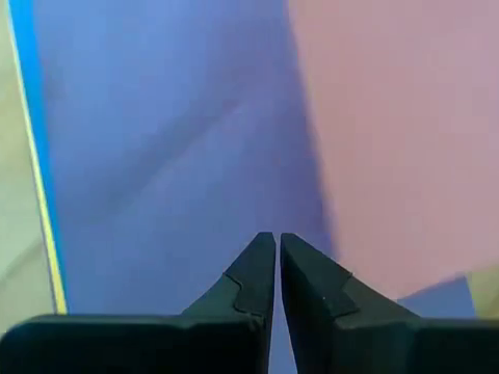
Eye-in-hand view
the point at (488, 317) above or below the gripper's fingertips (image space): below
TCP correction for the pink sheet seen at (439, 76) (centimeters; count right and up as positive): [+14, +5]
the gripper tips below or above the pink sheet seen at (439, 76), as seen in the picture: below
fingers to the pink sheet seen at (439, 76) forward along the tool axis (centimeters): 17
